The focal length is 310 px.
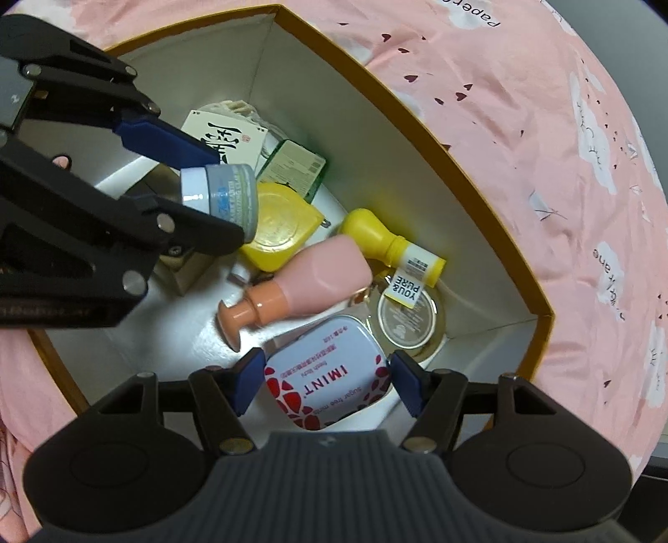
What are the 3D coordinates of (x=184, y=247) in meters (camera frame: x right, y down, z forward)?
(-0.050, -0.012, 0.101)

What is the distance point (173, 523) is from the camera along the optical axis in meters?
0.031

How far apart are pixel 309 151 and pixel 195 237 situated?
15.4 cm

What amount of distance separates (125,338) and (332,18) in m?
0.331

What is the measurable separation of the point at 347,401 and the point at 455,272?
5.04 inches

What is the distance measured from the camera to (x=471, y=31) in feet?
1.022

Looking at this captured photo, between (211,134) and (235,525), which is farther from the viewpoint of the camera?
(211,134)

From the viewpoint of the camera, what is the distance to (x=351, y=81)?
17.0 cm

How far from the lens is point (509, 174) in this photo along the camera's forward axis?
240 mm

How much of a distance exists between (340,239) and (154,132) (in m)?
0.134

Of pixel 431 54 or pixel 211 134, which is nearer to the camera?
pixel 211 134

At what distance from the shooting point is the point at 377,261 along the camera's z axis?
0.230 meters

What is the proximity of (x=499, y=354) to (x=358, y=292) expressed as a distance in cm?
10.7

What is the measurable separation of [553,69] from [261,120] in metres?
0.456

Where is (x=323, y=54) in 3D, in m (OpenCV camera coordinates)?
(-0.004, -0.150, 0.168)

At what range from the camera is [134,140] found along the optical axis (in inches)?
4.17

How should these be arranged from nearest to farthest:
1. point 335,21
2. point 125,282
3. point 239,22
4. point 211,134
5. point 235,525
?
point 235,525, point 125,282, point 239,22, point 211,134, point 335,21

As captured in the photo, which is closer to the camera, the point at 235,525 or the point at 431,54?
the point at 235,525

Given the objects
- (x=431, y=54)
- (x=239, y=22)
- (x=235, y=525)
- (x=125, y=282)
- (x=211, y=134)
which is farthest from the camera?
(x=431, y=54)

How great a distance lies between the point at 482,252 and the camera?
18.6cm

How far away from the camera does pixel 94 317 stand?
0.061m

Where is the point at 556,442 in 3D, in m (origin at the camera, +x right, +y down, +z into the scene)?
(0.048, 0.034, 0.046)

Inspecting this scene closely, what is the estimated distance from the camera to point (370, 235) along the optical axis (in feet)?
0.729
